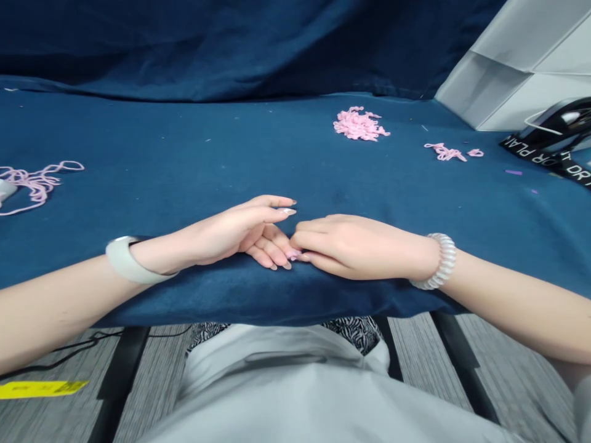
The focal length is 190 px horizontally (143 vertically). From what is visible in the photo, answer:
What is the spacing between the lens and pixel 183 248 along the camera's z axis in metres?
0.145

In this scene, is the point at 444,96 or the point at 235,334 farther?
the point at 444,96

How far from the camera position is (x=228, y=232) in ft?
0.475

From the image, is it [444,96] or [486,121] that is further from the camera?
[444,96]

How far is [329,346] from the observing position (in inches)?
10.94

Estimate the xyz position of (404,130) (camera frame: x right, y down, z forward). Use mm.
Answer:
(242, -269, 430)

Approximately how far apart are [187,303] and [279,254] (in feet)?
0.353

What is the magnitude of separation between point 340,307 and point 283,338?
0.153m

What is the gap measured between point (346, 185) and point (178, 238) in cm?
24.9

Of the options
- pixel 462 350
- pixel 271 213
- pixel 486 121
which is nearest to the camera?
pixel 271 213

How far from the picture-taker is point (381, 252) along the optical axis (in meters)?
0.161

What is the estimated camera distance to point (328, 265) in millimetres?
182

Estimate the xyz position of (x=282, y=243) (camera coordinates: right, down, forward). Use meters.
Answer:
(-0.013, 0.031, 0.206)

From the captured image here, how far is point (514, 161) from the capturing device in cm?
37.2

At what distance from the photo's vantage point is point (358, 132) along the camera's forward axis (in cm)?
40.0

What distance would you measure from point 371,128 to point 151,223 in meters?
0.470

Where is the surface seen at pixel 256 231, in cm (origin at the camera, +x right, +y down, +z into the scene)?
(-4.1, 1.4, 20.3)

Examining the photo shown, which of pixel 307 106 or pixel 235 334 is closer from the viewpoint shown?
pixel 235 334

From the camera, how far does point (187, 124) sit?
0.403 m

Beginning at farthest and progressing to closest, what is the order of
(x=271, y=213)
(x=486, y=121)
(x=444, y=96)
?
(x=444, y=96) > (x=486, y=121) > (x=271, y=213)

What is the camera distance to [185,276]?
20.4cm

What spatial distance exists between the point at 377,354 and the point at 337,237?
12.79 inches

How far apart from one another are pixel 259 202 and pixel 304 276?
0.376ft
